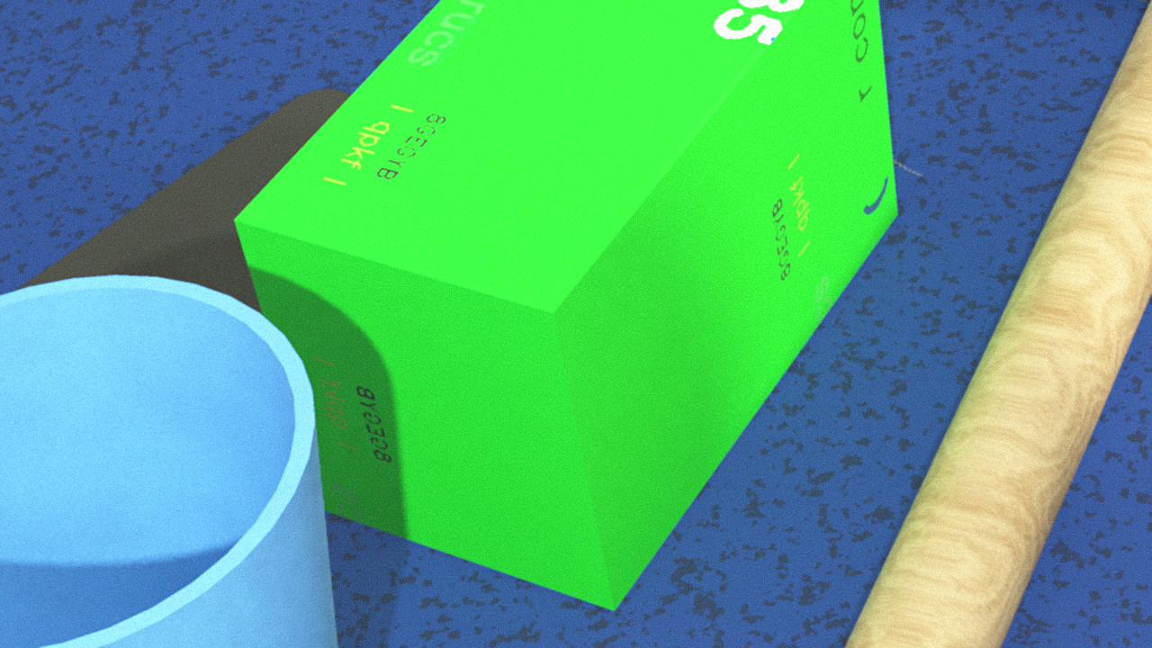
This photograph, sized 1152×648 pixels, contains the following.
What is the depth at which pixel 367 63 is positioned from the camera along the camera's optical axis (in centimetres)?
66.3

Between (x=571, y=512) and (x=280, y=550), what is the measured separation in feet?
0.31

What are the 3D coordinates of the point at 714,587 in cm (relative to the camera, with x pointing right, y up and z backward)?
(2.6, -5.0, -52.2)

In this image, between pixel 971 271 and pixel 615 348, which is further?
pixel 971 271

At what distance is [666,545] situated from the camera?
0.53m

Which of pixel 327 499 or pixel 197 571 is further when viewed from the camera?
pixel 327 499

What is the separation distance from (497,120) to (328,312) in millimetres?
47

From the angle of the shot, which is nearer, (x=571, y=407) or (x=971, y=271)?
(x=571, y=407)

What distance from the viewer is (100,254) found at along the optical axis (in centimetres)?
61.1

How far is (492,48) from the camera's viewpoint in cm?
52.7

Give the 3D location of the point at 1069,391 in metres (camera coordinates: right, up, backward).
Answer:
(0.092, -0.012, -0.516)

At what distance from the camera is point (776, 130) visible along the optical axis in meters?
0.53

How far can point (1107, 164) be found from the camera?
0.56 m

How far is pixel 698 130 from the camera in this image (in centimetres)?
50.1

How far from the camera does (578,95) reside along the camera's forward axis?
51.2 centimetres

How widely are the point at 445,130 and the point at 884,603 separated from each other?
0.12 meters

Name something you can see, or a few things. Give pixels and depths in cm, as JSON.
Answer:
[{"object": "box", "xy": [571, 264], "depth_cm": 47.7}]

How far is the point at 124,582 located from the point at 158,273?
118 mm
